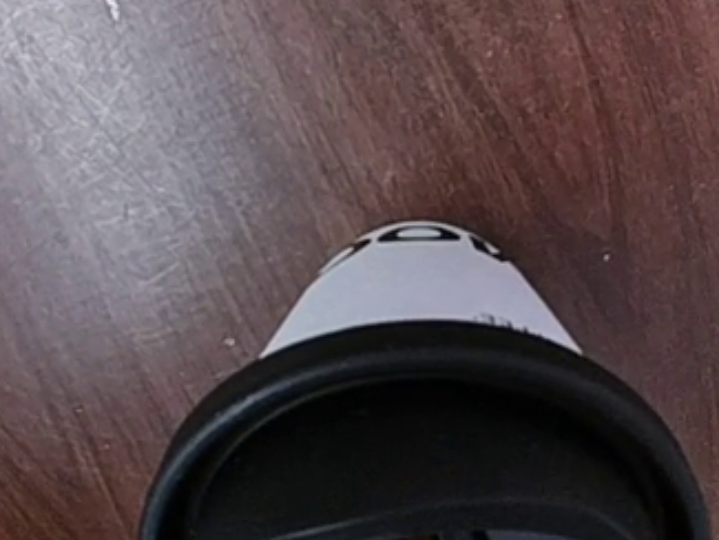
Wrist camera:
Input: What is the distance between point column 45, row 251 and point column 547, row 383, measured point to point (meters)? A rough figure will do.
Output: 0.17 m
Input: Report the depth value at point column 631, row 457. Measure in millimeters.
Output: 94 mm
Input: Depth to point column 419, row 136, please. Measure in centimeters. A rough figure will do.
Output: 19 cm
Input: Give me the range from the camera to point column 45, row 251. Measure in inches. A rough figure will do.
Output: 8 in
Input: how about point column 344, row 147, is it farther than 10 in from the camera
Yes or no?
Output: no
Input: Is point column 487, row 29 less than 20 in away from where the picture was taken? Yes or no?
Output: yes
